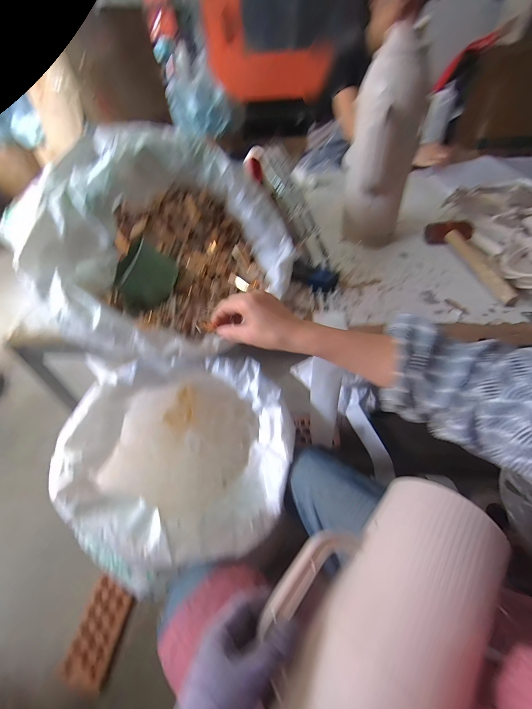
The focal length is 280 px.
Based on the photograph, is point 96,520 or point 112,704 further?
point 112,704

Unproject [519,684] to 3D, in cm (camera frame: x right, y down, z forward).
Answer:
(19.3, 25.2, 21.5)

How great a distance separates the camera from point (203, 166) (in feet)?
1.483

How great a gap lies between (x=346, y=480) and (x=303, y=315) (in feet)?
0.960

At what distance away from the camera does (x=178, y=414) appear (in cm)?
61.2

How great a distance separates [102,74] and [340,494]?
185.6cm

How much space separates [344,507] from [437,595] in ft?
0.603

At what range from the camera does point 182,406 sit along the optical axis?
622 mm

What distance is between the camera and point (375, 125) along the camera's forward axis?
530mm

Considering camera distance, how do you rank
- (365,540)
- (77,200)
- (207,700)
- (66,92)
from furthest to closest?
1. (66,92)
2. (77,200)
3. (365,540)
4. (207,700)

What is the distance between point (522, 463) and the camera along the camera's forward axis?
0.776ft

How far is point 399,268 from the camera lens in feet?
2.143

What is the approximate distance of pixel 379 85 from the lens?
1.677ft

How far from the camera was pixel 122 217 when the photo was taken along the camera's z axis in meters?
0.538

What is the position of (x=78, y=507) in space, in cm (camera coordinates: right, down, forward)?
(-26.0, 21.2, 38.9)

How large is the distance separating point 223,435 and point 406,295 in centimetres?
46.9

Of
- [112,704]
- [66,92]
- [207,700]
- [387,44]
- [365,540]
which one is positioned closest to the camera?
[207,700]

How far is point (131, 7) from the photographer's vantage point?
1339mm

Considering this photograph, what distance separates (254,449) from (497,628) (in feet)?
1.244

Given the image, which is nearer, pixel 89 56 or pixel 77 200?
pixel 77 200

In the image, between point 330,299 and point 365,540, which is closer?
point 365,540

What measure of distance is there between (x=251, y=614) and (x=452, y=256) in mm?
757

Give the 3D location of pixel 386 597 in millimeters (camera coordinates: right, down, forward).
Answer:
(113, 227, 263)
